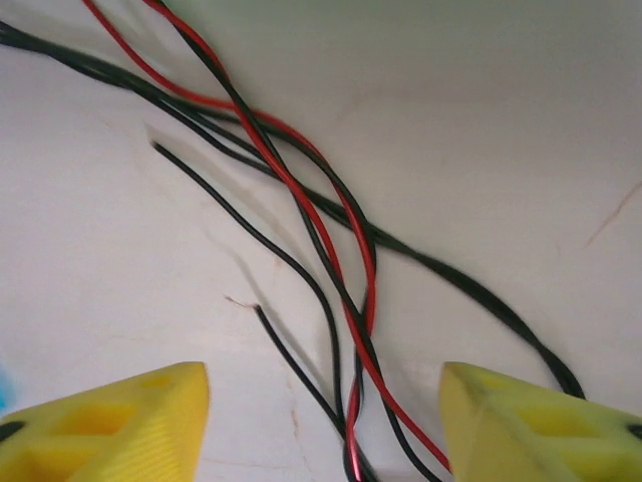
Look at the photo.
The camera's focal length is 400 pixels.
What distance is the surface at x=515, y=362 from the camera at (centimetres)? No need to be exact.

I'd say 16 cm.

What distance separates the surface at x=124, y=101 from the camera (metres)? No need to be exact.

The depth is 0.18 m.

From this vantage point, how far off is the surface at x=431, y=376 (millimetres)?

Estimated at 166 mm.

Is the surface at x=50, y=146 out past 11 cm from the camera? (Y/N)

Y

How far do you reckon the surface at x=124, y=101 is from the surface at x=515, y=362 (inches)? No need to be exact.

Around 8 in.

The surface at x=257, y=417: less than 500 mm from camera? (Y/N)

Y

